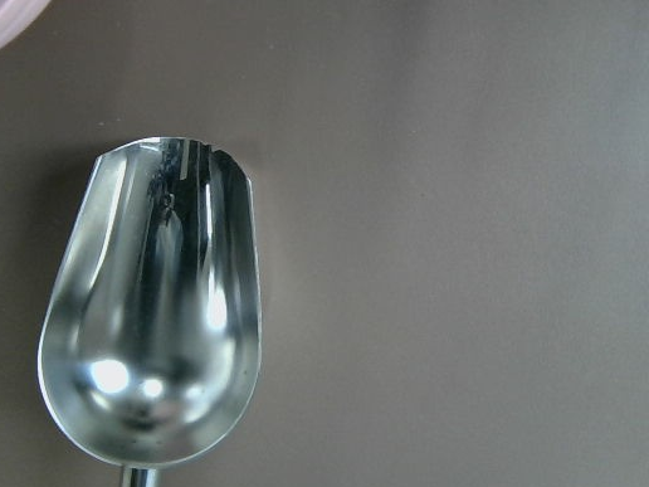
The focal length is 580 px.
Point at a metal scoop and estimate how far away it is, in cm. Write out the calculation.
Location: (149, 346)
Edges: (43, 330), (259, 330)
Apparent span = 259 - 43 = 216 px
Physical span: about 9.5 cm
Distance = focal length * physical span / apparent span = 580 * 9.5 / 216 = 25.5 cm
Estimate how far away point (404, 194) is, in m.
0.294
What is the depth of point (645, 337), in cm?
31.5
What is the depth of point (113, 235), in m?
0.266
